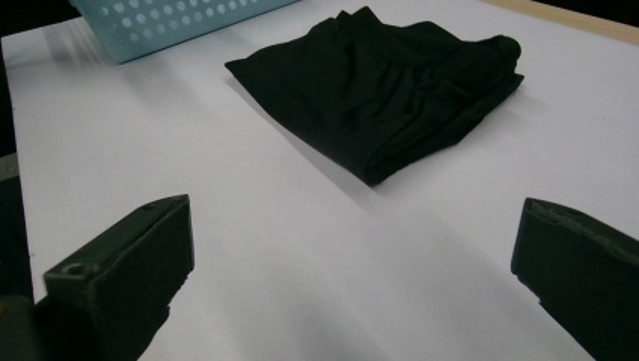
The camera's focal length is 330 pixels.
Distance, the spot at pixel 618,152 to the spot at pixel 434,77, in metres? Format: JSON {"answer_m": 0.131}
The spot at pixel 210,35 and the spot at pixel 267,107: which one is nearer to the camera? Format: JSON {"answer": "spot at pixel 267,107"}
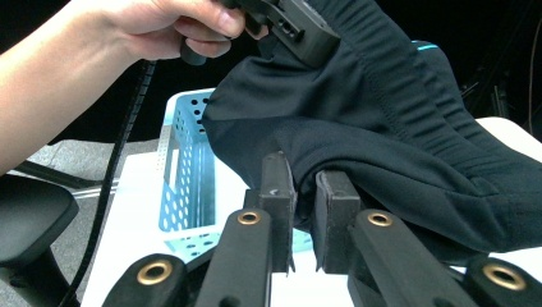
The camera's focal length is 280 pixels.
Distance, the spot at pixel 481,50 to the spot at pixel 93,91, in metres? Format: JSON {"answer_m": 1.288}
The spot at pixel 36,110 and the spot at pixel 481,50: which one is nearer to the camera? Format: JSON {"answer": "spot at pixel 36,110"}
